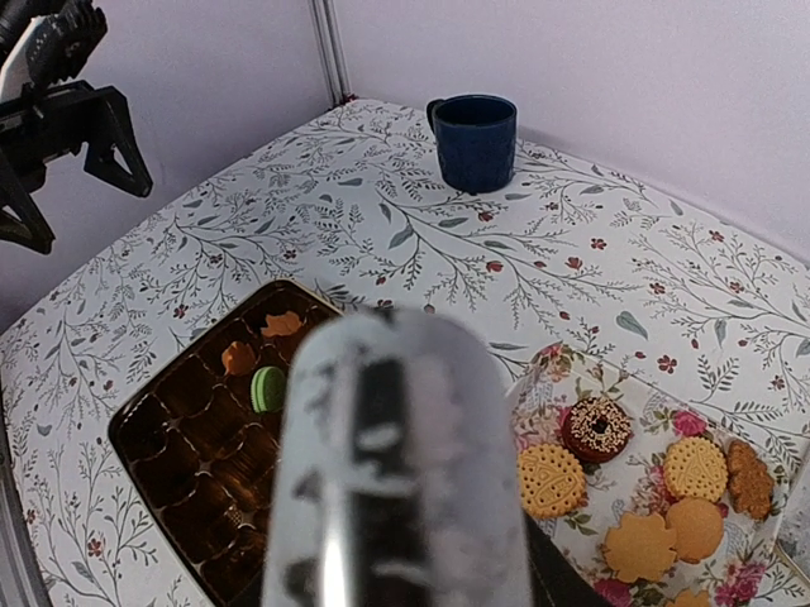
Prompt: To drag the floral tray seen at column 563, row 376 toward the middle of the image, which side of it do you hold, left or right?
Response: left

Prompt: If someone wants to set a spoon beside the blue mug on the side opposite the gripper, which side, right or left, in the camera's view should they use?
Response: right

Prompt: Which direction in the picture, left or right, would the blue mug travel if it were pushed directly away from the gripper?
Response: right

